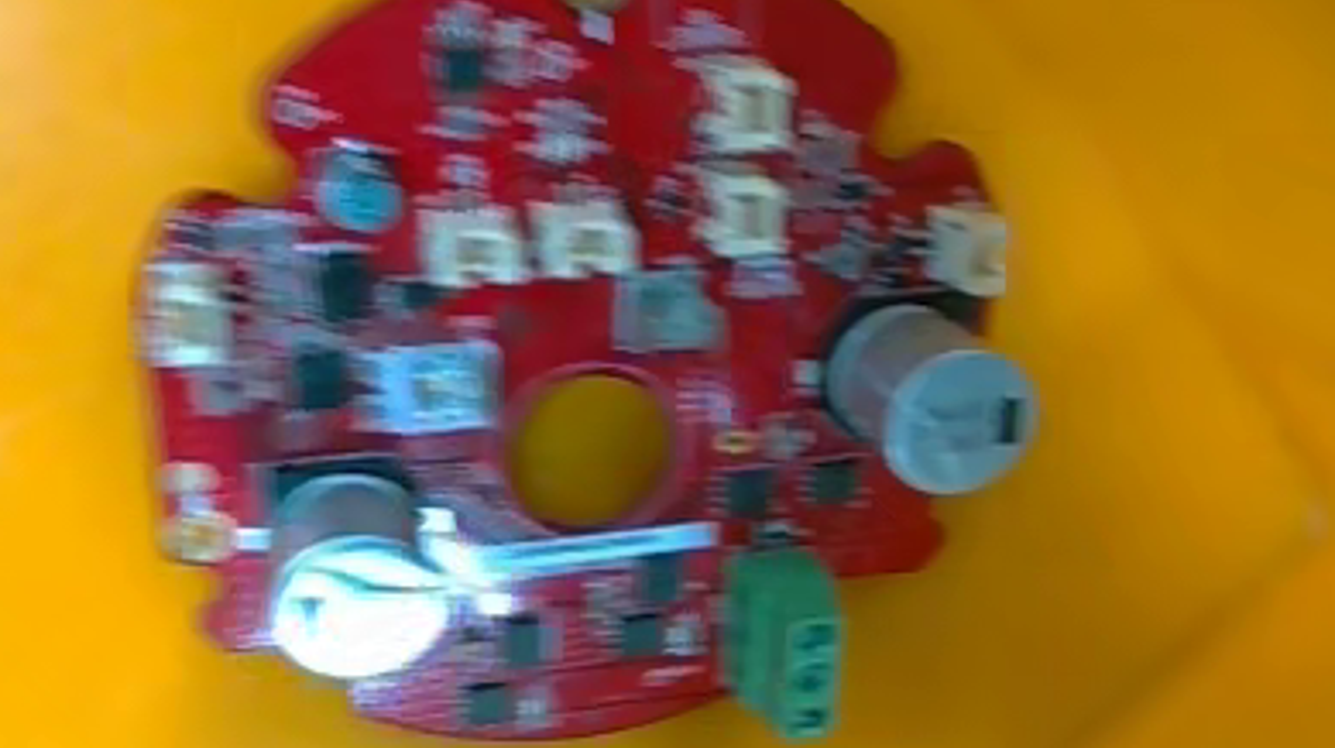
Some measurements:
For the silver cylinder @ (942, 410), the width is 0.014 meters.
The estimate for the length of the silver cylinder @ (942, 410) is 0.021 meters.
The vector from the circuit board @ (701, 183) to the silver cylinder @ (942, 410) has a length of 0.033 meters.
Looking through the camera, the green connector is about 0.143 meters away.
